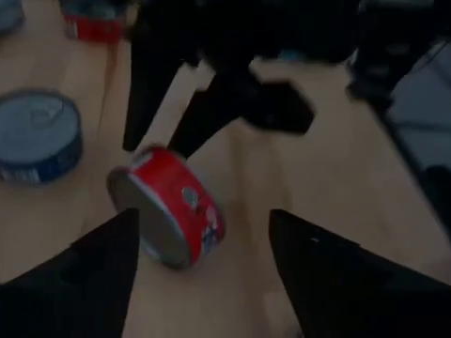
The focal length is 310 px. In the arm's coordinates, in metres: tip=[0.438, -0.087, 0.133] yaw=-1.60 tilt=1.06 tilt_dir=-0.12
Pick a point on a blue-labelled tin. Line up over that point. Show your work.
Blue-labelled tin: at (26, 136)
Going straight down, the gripper lands at: (167, 322)
Error right in the image ≈ -0.122 m
Error up in the image ≈ 0.124 m
Image right, in the arm's axes = (cos(yaw), sin(yaw)) = (cos(-1.60), sin(-1.60)) = (-0.029, -1.000)
Image up, in the arm's axes = (-sin(yaw), cos(yaw)) = (1.000, -0.029)
Move = error right * image right + error up * image up = -0.122 * (-0.029, -1.000) + 0.124 * (1.000, -0.029) = (0.128, 0.118) m
Goal = tip + move = (0.438, -0.087) + (0.128, 0.118) = (0.566, 0.031) m
Length of the move = sqrt(0.128^2 + 0.118^2) = 0.174 m
Already lined up (within 0.02 m)? 0.174 >= 0.02, so no
